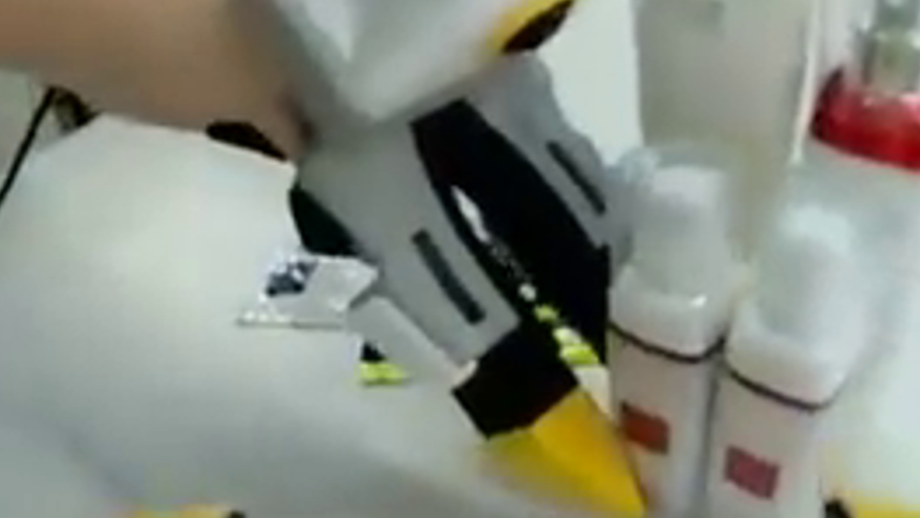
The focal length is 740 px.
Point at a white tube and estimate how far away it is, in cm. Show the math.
Position in the image: (676, 278)
Endpoints: (611, 333), (717, 353)
Size in the image = √((717 - 611)² + (353 - 333)²) = 108 px
True size ≈ 2.5 cm
Depth = focal length × true size / size in the image = 740 × 2.5 / 108 = 17.1 cm
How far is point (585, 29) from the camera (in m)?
0.582
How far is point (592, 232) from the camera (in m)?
0.216
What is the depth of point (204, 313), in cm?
31.5
